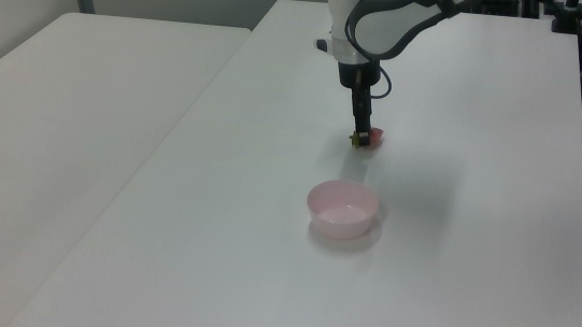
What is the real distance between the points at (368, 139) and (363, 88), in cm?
10.5
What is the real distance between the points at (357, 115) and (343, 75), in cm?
7.7
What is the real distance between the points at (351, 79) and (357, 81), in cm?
1.2
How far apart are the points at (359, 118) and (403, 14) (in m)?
0.259
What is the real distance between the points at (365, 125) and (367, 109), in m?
0.046
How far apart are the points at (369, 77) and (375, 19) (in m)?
0.201
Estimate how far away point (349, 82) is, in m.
1.186
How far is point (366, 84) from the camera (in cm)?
118.0
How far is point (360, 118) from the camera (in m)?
1.186
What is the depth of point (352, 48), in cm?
113.5
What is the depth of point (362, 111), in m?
1.177
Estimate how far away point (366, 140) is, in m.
1.232
